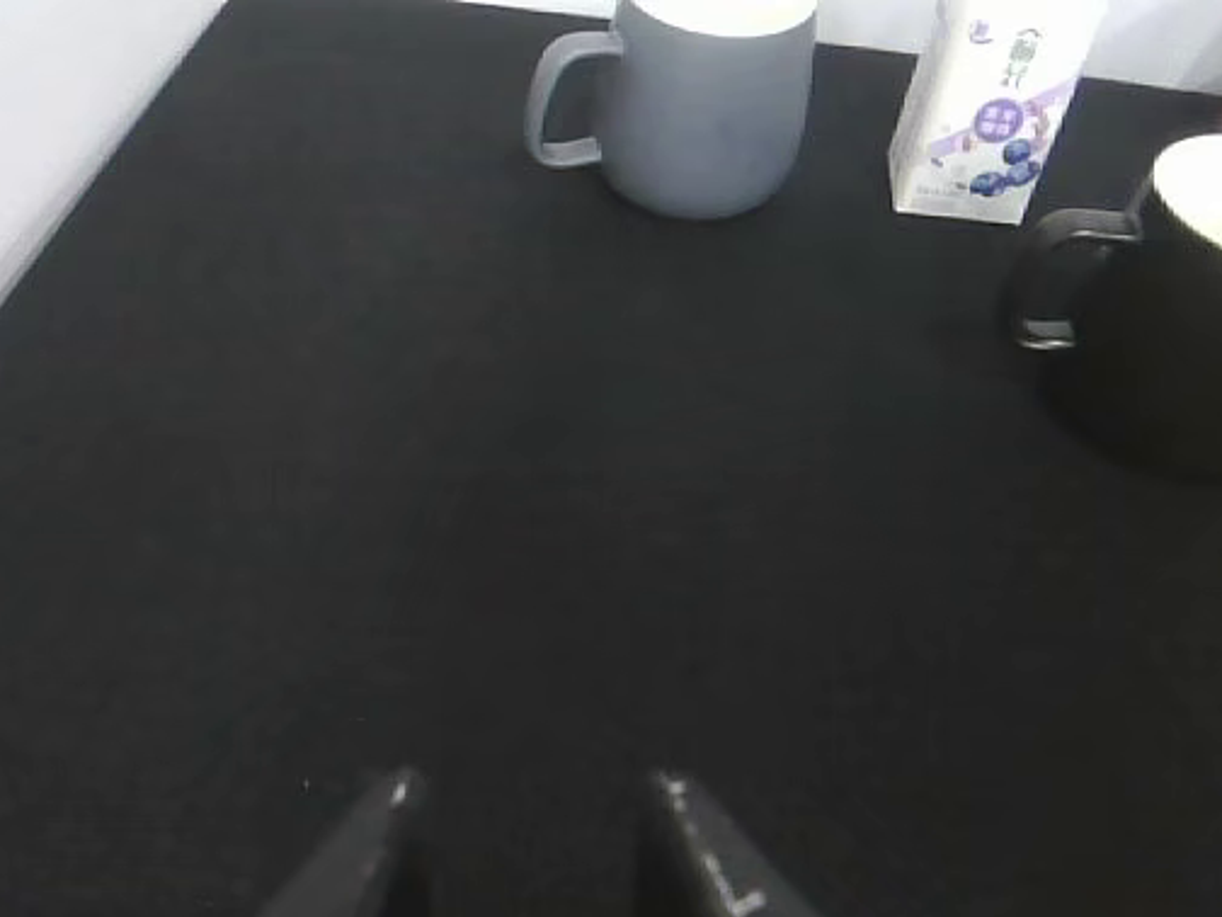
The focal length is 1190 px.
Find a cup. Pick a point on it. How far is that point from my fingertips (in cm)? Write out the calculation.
Where the fingertips would meet: at (531, 894), depth ≈ 12.0 cm
Cup: at (701, 98), depth ≈ 46.5 cm
Forward = object depth − fingertip depth = 46.5 − 12.0 = 34.5 cm
Right of the fingertips ≈ 7.4 cm
Down from the fingertips ≈ -20.7 cm
Total distance = √(forward² + right² + down²) = √(34.5² + 7.4² + (-20.7)²) = 40.9 cm
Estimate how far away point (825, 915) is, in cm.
29.9
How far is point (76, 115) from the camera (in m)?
0.511
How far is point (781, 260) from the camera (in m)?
0.489
